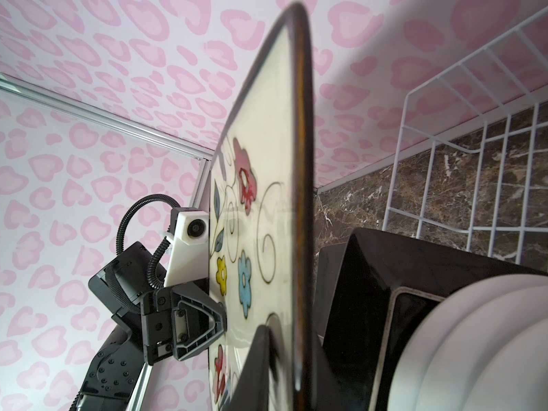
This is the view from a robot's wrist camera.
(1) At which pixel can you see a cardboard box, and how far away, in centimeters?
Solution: Cardboard box not visible
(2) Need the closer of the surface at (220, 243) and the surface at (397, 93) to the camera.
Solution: The surface at (220, 243)
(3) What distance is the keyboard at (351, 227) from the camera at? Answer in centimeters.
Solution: No keyboard in this image
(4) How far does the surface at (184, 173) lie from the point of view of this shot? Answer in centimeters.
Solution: Approximately 77 cm
